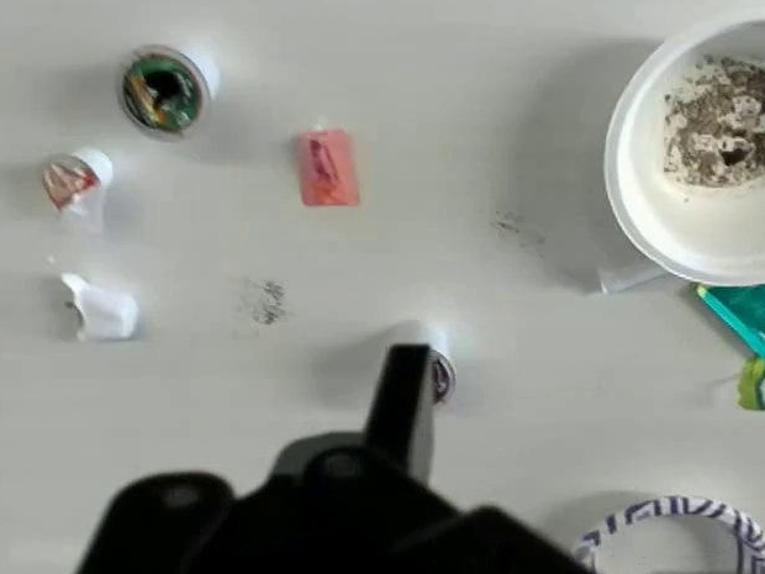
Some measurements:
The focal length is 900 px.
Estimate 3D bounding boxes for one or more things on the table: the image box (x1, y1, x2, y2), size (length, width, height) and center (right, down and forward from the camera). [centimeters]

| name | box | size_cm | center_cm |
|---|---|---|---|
| small open can | [118, 46, 220, 141] | [4.4, 4.4, 4.7] | [-10.9, -11.0, 50.5] |

